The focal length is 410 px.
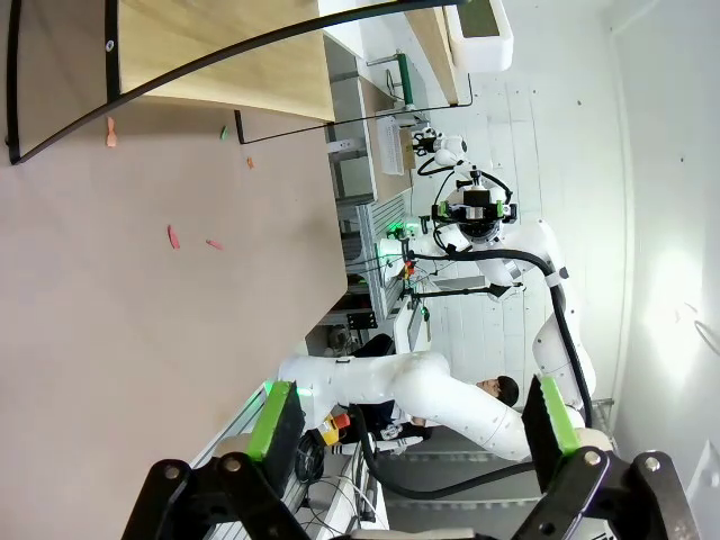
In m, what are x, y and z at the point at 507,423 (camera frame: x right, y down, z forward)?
(0.314, 0.315, 0.796)

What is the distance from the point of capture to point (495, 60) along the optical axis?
39.4 cm

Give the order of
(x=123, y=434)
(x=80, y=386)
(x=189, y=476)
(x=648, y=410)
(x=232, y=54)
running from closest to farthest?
(x=189, y=476), (x=232, y=54), (x=80, y=386), (x=123, y=434), (x=648, y=410)

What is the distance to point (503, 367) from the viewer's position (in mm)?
3897

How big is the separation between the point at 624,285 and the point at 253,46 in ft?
13.01

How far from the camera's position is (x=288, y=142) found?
781mm

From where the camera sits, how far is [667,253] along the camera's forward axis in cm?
244.4

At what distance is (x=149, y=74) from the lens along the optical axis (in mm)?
220

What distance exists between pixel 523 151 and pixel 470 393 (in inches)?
116.69

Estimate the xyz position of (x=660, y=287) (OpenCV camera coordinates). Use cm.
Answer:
(235.2, 8.9, 259.4)

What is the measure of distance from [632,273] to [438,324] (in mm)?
1968

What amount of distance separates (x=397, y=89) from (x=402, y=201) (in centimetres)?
79.1

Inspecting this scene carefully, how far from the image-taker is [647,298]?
2.87 meters

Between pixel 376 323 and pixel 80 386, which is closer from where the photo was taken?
pixel 80 386

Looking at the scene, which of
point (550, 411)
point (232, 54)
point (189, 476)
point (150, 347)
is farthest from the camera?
point (150, 347)

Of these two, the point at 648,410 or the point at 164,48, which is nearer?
the point at 164,48

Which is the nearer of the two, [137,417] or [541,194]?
[137,417]

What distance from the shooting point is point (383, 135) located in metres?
1.97

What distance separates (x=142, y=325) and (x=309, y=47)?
1.334 feet

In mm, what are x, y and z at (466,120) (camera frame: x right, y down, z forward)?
(911, -1340, 3277)

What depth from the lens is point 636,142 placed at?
270.0cm

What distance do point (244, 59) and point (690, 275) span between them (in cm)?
295.6

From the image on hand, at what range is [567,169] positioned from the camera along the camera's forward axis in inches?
123.11
